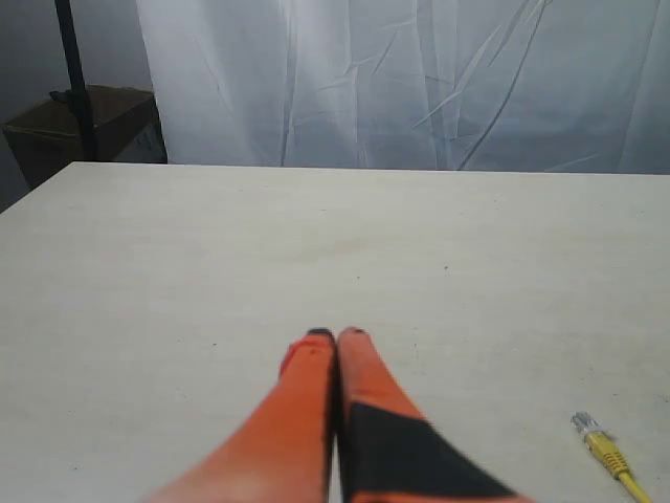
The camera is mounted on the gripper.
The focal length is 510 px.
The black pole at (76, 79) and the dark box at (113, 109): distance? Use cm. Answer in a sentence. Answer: The actual distance between the black pole at (76, 79) and the dark box at (113, 109) is close to 12.6 centimeters.
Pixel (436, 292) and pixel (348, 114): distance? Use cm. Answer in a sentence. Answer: The actual distance between pixel (436, 292) and pixel (348, 114) is close to 42.9 centimeters.
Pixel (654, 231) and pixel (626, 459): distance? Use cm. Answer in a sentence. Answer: The actual distance between pixel (654, 231) and pixel (626, 459) is close to 32.0 centimeters.
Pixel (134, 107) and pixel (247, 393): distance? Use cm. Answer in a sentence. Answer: The actual distance between pixel (134, 107) and pixel (247, 393) is close to 70.3 centimeters.
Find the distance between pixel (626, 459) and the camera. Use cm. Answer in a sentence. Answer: Pixel (626, 459) appears at a camera distance of 31.5 centimeters.
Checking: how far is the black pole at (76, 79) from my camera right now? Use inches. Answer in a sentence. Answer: From the lens, the black pole at (76, 79) is about 30.4 inches away.
